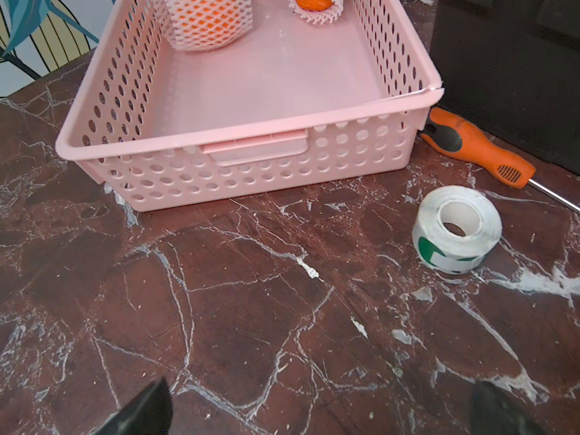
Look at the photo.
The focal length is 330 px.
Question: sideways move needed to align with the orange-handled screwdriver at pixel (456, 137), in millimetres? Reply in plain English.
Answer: To be in line with the orange-handled screwdriver at pixel (456, 137), the fingertips should slide 111 mm right.

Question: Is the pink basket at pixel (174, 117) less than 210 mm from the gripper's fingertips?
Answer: No

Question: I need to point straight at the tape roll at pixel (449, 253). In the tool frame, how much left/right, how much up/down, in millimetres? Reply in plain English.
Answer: The in-plane displacement from the gripper axis to the tape roll at pixel (449, 253) amounts to 85 mm right and 30 mm down.

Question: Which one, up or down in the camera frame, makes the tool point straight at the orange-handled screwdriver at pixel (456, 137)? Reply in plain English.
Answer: In the gripper's camera frame, the direction toward the orange-handled screwdriver at pixel (456, 137) is up.

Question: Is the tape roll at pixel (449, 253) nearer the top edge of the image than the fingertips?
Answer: Yes.

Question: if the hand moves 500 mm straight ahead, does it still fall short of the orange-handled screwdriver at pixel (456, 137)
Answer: No

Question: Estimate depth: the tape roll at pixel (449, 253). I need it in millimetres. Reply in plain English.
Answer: The estimated depth of the tape roll at pixel (449, 253) from the camera is 214 mm.

